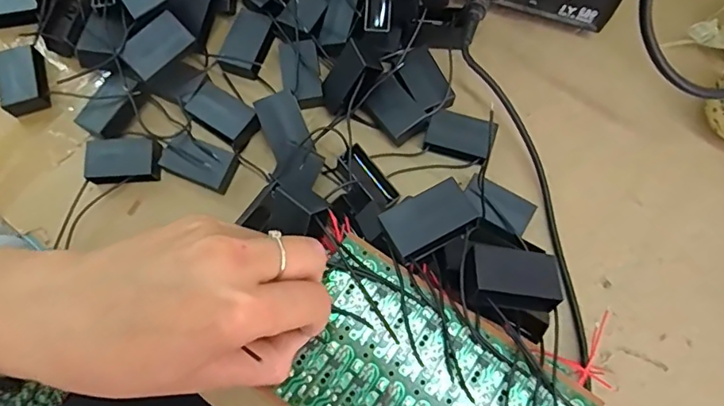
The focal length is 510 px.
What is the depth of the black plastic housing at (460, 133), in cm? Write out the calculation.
Edges: (427, 127), (487, 144)
Physical size ≈ 4.6 cm
Size in pixels = √((487 - 427)² + (144 - 127)²) = 62 px
Depth = focal length · physical size / size in pixels = 510 · 4.6 / 62 = 37.8 cm
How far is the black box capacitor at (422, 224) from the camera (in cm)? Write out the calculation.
Edges: (389, 239), (466, 196)
Physical size ≈ 4.9 cm
Size in pixels = √((466 - 389)² + (239 - 196)²) = 88 px
Depth = focal length · physical size / size in pixels = 510 · 4.9 / 88 = 28.4 cm
